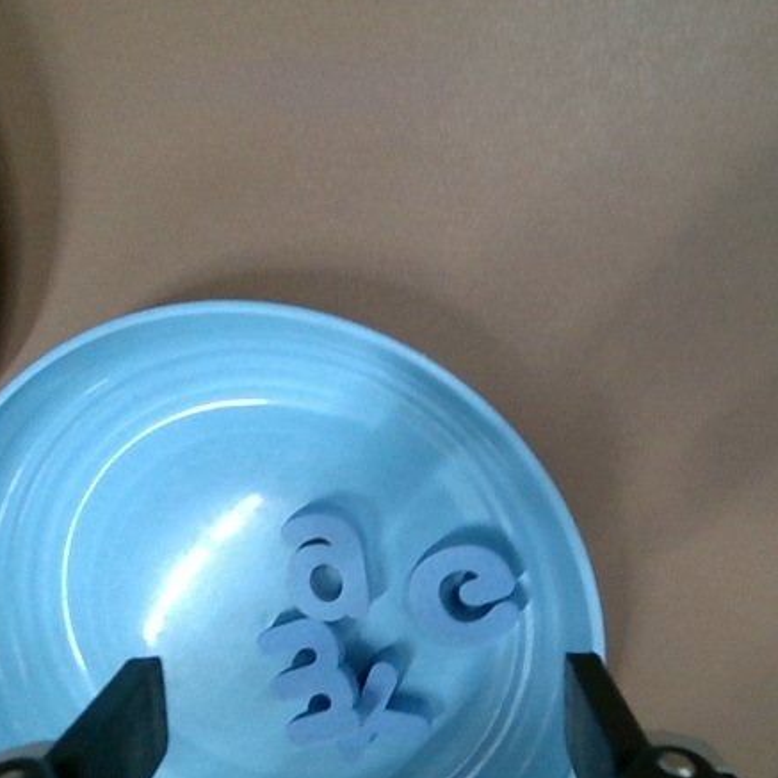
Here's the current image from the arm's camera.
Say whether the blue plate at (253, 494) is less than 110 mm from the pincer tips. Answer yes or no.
yes
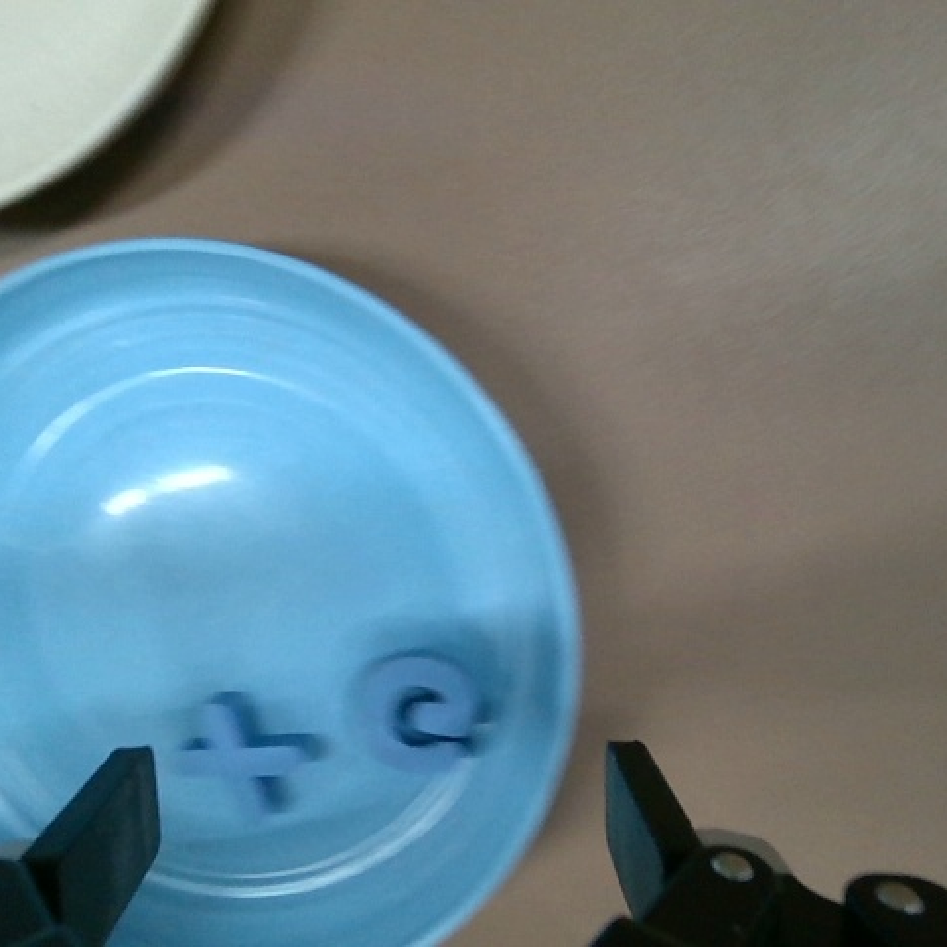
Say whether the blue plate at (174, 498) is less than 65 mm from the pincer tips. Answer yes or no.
no
